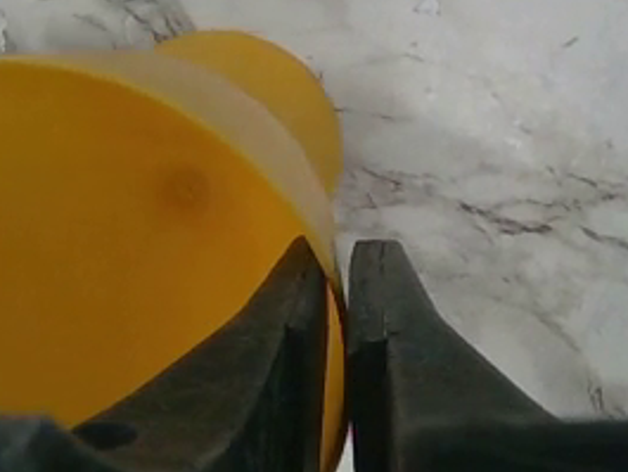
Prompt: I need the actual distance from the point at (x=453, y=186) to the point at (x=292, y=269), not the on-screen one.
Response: Approximately 173 mm

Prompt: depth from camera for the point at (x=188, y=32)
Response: Approximately 285 mm

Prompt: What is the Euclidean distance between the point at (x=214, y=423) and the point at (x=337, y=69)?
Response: Approximately 216 mm

